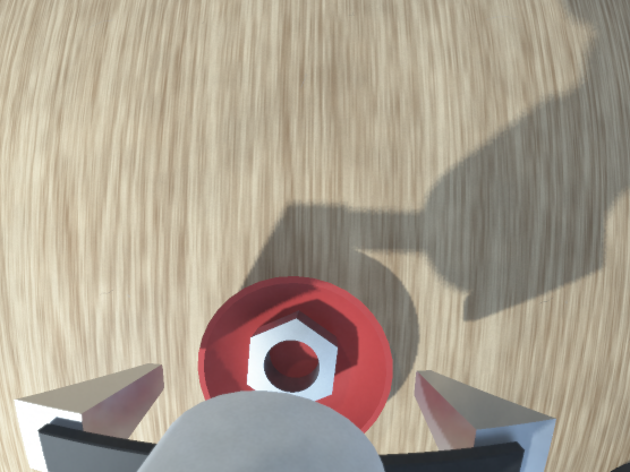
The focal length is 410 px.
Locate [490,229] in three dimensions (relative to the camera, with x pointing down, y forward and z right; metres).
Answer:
(-0.004, 0.197, 0.090)

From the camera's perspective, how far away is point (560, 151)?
0.643ft

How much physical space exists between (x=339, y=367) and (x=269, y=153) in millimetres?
112

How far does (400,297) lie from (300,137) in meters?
0.09

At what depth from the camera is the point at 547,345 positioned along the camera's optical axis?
196 millimetres

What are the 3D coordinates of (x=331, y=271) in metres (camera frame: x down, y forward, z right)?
(0.017, 0.199, 0.008)

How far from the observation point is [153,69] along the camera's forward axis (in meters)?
0.20

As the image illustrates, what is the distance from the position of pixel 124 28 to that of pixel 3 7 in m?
0.12

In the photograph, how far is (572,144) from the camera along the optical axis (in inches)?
7.71

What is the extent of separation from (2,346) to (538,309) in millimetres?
326

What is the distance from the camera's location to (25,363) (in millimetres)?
204

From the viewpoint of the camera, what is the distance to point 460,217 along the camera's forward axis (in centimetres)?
19.8

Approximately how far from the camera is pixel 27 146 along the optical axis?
204 millimetres

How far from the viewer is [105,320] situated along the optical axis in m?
0.20
